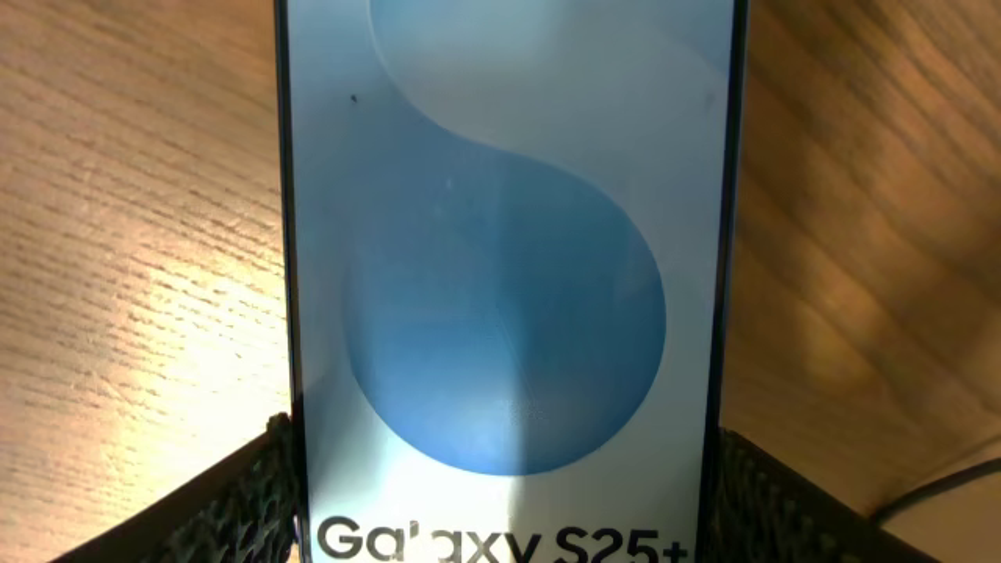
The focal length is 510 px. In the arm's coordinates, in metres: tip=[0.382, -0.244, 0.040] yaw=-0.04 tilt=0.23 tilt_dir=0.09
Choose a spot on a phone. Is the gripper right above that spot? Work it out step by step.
Phone: pixel (512, 127)
Spot straight below the gripper: (499, 461)
Gap right in the image ≈ 0.003 m
Gap up in the image ≈ 0.059 m
Image right, in the arm's axes = (cos(yaw), sin(yaw)) = (cos(-0.04), sin(-0.04)) = (0.999, -0.040)
Image up, in the arm's axes = (-sin(yaw), cos(yaw)) = (0.040, 0.999)
Move = gap right · image right + gap up · image up = 0.003 · (0.999, -0.040) + 0.059 · (0.040, 0.999) = (0.005, 0.059) m
Target = tip + move = (0.382, -0.244) + (0.005, 0.059) = (0.387, -0.185) m
Distance to move = √(0.005² + 0.059²) = 0.059 m
Lined up (within 0.02 m)? 0.059 ≥ 0.02, so no
